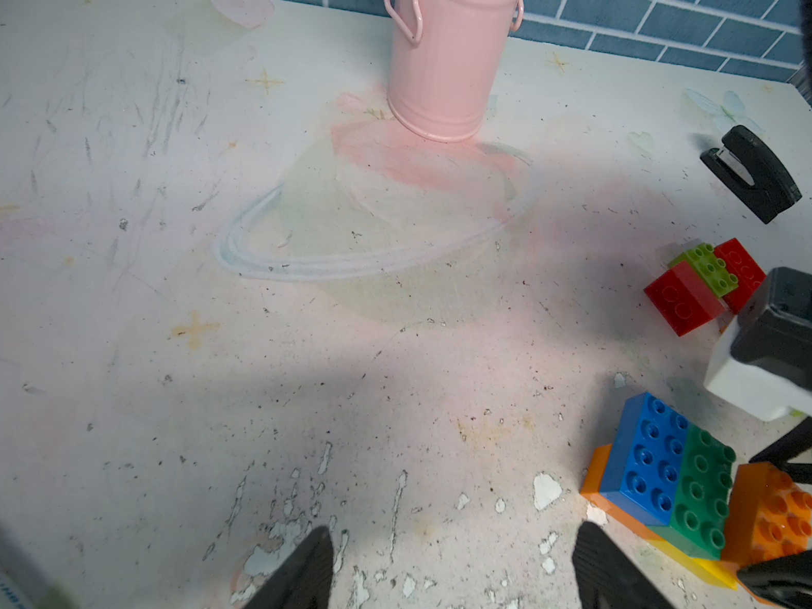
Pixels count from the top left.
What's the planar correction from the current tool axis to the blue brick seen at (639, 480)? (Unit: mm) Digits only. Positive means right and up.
+101, -66
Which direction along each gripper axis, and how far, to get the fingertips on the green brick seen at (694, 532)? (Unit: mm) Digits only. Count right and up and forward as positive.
+130, -87, +59
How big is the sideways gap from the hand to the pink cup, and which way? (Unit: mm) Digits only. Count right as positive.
-6
